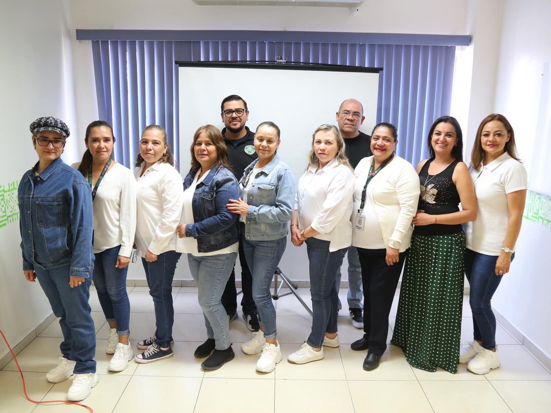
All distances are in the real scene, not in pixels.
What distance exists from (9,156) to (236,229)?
158cm

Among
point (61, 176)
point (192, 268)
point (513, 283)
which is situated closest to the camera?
point (61, 176)

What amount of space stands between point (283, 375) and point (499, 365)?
4.57ft

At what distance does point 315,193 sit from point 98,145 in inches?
50.7

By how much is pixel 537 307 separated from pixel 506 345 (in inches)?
13.7

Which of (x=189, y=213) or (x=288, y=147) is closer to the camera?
(x=189, y=213)

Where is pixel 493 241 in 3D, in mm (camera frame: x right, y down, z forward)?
(1272, 206, 2395)

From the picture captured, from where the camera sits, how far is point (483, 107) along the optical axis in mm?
3641

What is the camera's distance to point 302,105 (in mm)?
3457

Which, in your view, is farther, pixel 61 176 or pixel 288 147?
pixel 288 147

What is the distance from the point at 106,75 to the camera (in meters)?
3.68

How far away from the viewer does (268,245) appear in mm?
2416

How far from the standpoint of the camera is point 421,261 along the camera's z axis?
8.28 feet

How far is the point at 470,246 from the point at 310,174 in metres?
1.08

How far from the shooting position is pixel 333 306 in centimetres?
275

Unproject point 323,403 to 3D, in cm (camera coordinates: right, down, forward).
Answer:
(27, 109, 227)

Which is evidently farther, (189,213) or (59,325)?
(59,325)

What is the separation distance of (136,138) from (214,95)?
0.90 metres

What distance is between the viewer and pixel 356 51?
3.70 metres

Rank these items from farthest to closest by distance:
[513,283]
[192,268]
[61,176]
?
[513,283]
[192,268]
[61,176]

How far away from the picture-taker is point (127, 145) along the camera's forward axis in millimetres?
3786

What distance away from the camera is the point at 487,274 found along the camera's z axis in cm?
244

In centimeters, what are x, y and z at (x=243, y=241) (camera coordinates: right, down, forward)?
(-20, 22, 250)
